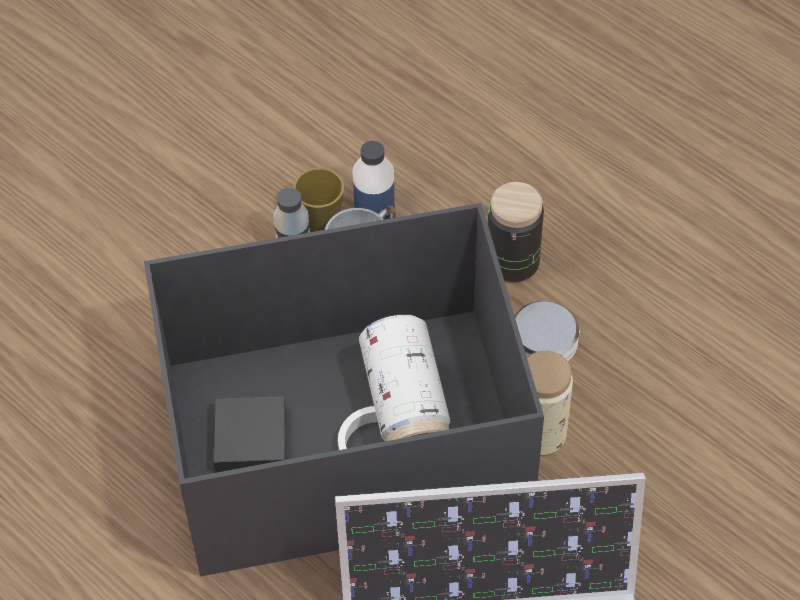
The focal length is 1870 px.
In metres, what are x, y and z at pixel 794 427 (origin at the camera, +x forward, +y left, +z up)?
(2.277, -0.480, -0.155)

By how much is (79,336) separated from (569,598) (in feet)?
2.315

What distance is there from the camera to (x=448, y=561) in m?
2.073

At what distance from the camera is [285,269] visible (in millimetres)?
2220

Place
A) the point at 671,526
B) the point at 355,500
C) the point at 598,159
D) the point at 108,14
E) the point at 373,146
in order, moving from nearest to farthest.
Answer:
the point at 355,500, the point at 671,526, the point at 373,146, the point at 598,159, the point at 108,14

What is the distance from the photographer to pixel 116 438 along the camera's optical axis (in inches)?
89.77

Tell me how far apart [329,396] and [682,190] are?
1.845ft

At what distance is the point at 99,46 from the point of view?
2.646 m

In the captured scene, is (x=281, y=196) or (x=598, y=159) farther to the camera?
(x=598, y=159)

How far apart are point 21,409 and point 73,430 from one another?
74 millimetres

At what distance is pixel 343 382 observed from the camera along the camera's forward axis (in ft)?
7.607

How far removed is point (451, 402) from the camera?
7.546ft

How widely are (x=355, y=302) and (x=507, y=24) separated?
0.570 m

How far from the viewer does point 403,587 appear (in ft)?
6.887

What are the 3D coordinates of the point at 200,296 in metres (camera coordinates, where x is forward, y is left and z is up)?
(2.229, 0.238, 0.004)

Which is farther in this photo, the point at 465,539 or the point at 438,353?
the point at 438,353

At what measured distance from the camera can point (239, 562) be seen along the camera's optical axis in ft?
7.101

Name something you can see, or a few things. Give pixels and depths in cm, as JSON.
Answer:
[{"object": "bottle", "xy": [373, 179], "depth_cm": 236.7}]
